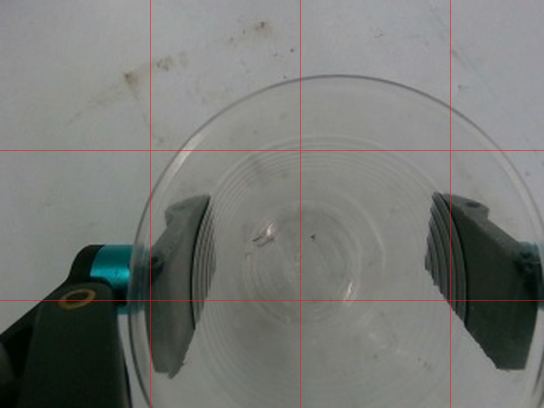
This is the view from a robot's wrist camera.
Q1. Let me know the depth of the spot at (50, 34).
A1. Roughly 17.8 cm from the viewpoint.

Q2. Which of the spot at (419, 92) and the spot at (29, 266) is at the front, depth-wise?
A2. The spot at (29, 266) is nearer the lens.

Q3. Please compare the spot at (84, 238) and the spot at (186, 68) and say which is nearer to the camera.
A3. The spot at (84, 238) is closer.

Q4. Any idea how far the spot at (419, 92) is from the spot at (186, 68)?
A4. About 11.3 cm, straight-line.

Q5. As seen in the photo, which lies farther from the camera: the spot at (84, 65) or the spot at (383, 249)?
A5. The spot at (84, 65) is more distant.

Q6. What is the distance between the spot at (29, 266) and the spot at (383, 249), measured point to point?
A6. Close to 14.2 cm.

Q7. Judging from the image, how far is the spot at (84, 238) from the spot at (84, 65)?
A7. Roughly 8.3 cm in a straight line.

